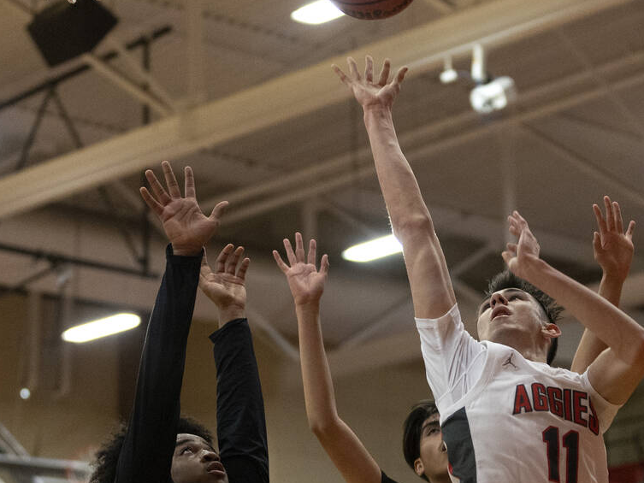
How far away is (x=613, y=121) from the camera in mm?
14344

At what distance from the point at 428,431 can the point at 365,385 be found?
1338 centimetres

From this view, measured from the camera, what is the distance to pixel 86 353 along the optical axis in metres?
16.7

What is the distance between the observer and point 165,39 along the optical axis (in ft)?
40.1

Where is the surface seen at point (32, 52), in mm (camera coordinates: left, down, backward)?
(2560, -1674, -12402)

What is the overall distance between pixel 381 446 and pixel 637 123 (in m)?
6.57

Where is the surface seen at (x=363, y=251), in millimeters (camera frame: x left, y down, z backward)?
(-413, 103, -13986)

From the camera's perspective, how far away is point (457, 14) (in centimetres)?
880

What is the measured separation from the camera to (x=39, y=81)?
12957mm

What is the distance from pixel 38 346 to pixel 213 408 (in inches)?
87.4

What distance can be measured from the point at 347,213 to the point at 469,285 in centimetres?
312

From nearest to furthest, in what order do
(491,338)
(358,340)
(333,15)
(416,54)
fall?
(491,338) → (416,54) → (333,15) → (358,340)

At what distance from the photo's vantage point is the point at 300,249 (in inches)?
166

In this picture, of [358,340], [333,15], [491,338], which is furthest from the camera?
[358,340]

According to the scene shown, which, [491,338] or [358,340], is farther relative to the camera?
[358,340]

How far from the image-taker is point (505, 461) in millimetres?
3231

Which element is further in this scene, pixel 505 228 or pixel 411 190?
pixel 505 228

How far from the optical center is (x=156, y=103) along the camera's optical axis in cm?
1033

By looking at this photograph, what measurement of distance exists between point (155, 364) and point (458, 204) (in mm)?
13109

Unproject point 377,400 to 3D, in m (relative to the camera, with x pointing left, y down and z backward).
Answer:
(-0.71, 2.04, -17.87)

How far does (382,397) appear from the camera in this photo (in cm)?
1798

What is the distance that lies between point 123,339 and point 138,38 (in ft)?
19.0

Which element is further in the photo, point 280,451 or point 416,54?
point 280,451
